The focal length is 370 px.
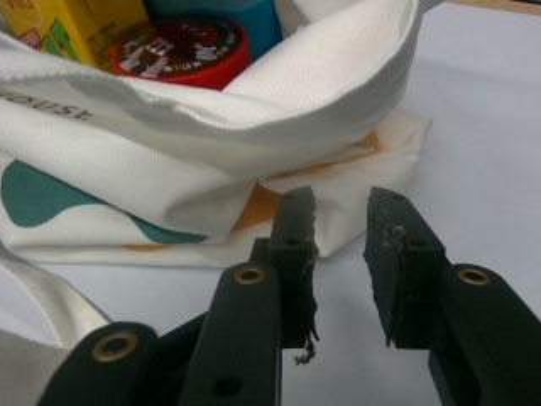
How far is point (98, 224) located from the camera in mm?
169

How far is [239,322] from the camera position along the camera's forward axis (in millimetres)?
62

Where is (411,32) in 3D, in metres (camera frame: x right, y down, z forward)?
(0.046, -0.056, 0.117)

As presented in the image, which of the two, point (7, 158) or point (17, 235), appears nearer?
point (17, 235)

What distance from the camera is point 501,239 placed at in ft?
0.571

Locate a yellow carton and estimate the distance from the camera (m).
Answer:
(73, 26), 0.173 m

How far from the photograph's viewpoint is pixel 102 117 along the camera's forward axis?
0.505ft

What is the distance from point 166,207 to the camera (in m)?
0.127

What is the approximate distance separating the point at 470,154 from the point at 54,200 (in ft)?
0.736

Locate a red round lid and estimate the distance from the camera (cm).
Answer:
(183, 51), 16.9 cm

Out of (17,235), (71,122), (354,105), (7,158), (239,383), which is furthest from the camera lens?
(7,158)

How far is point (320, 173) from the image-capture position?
6.22 inches

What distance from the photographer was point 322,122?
0.115 m

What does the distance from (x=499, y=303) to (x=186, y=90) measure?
123 mm

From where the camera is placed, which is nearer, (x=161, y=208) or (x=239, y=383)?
(x=239, y=383)

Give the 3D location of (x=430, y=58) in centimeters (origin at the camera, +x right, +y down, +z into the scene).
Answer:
(12.9, -11.6, 28.4)

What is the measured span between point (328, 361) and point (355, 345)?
13mm

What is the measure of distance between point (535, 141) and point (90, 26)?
0.255 meters

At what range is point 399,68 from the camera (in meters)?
0.117
